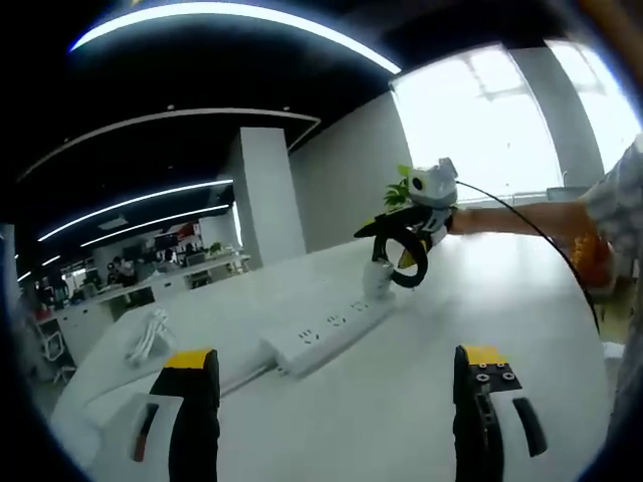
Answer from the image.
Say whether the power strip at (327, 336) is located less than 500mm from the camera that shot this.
Yes.
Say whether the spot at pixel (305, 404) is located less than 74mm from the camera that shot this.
No.
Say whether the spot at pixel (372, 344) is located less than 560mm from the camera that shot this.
Yes.
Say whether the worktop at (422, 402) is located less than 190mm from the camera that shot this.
Yes.
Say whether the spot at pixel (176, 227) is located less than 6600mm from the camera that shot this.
Yes.
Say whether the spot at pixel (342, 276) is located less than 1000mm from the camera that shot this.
Yes.
